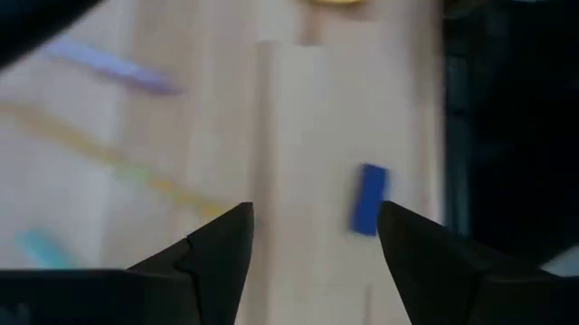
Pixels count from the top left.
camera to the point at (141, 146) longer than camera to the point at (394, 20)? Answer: no
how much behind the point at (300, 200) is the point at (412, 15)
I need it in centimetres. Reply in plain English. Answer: The distance from the camera to the point at (412, 15) exceeds that to the point at (300, 200) by 3.2 centimetres.
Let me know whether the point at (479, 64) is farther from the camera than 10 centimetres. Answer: yes
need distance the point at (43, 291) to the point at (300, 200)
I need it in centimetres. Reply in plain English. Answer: From the point at (43, 291) to the point at (300, 200) it is 17.1 centimetres.
